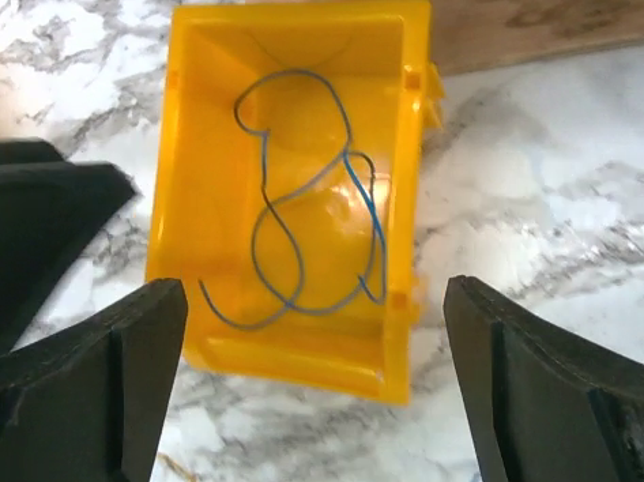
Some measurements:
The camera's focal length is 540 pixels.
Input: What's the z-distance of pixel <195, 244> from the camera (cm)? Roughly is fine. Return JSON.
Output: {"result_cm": 27}
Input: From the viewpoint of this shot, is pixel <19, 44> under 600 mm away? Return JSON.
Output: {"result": true}
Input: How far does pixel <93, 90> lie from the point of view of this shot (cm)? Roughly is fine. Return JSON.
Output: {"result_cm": 37}
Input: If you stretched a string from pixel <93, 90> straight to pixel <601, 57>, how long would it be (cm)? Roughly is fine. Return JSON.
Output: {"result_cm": 32}
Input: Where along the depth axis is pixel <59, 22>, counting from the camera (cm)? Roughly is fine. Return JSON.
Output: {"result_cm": 38}
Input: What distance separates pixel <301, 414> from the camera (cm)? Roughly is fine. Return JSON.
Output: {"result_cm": 30}
